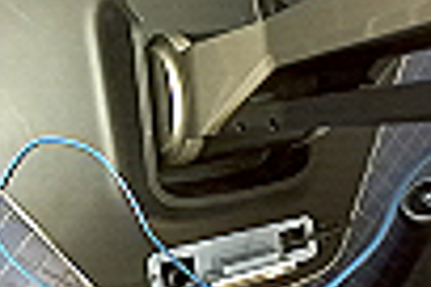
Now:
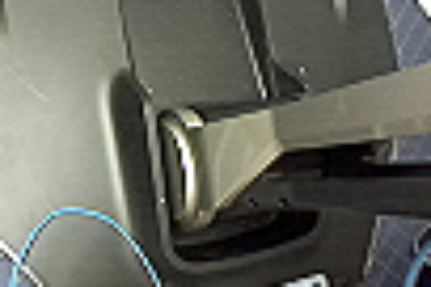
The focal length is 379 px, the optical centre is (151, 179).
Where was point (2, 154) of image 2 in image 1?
out of view
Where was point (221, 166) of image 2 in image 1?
[209, 90]
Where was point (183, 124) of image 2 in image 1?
[171, 47]
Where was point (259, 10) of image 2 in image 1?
out of view
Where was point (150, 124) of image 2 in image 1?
[137, 48]
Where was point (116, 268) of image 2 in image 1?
[99, 200]
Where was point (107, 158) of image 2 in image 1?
[92, 86]
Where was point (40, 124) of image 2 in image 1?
[21, 46]
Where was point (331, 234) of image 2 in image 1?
[320, 177]
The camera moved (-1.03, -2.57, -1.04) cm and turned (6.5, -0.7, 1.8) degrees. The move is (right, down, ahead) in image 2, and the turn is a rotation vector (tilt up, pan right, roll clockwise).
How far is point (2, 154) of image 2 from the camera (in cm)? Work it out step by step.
Same point in image 1: out of view, so can't triangulate
Estimated depth ≈ 36.8 cm
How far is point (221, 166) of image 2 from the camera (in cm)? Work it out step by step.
Same point in image 1: (209, 90)
Lens distortion: small
With the camera's turn undone = (209, 90) rotated by (-6.5, 0.7, -1.8) degrees = (210, 132)
Shift in y = 132 − 166 = -34 px
Pixels from centre = 132 − 179 = -47 px
Depth = (focal length × move down − pixels from centre × move ahead) / shift = (379 × (-2.57) − (-47) × (-1.04)) / (-34) = (-974.03 − 48.88) / (-34) = -1022.91 / (-34) = 30.1 cm
